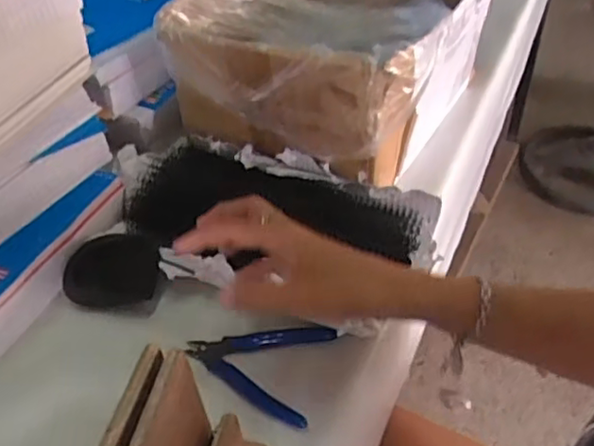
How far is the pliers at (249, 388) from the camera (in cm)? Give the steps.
Opposite edges: (188, 342), (330, 342)
Real size parallel to the image plane ≈ 11.8 cm
Size in pixels = 330 - 188 = 142 px
Focal length ≈ 640 px
Depth = focal length × real size / size in pixels = 640 × 11.8 / 142 = 53.2 cm
